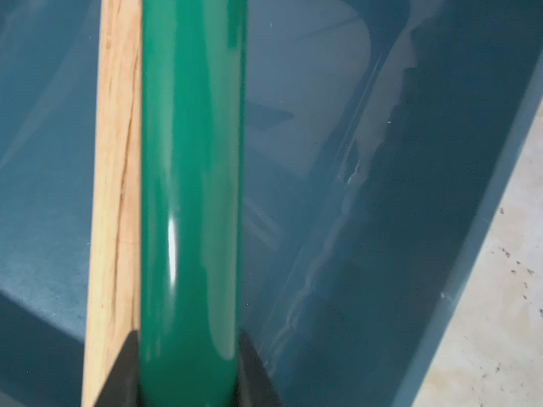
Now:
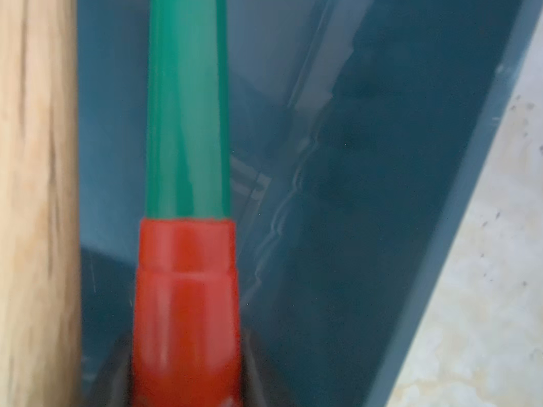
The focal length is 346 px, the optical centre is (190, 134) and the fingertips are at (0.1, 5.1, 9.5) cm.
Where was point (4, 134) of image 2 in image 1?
[101, 318]
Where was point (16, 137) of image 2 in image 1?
[109, 322]
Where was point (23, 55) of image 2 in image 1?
[116, 261]
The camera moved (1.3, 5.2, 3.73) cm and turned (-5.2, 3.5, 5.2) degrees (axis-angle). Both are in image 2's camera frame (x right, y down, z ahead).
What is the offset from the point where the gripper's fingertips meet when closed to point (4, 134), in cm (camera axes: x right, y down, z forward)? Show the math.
In image 1: (101, 318)
Lens distortion: small, but non-square pixels can throw off triangulation
Depth by eye ≈ 8.2 cm
Right of the camera = (x − centre x) × depth ÷ focal length = (4 − 190) × 8.2 ÷ 346 = -4.4 cm
Down from the camera = (y − centre y) × depth ÷ focal length = (134 − 134) × 8.2 ÷ 346 = 0.0 cm
Offset = (right, down, depth) − fingertips = (-4.4, 0.0, 8.2) − (0.1, 5.1, 9.5) = (-4.5, -5.1, -1.3) cm
Is that point where the fingertips would close? no
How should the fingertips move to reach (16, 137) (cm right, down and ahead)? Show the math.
In image 1: (109, 322)
Lens distortion: small, but non-square pixels can throw off triangulation
Depth by eye ≈ 8.2 cm
Right of the camera = (x − centre x) × depth ÷ focal length = (16 − 190) × 8.2 ÷ 346 = -4.1 cm
Down from the camera = (y − centre y) × depth ÷ focal length = (137 − 134) × 8.2 ÷ 346 = 0.1 cm
Offset = (right, down, depth) − fingertips = (-4.1, 0.1, 8.2) − (0.1, 5.1, 9.5) = (-4.2, -5.0, -1.3) cm
Is that point where the fingertips would close? no
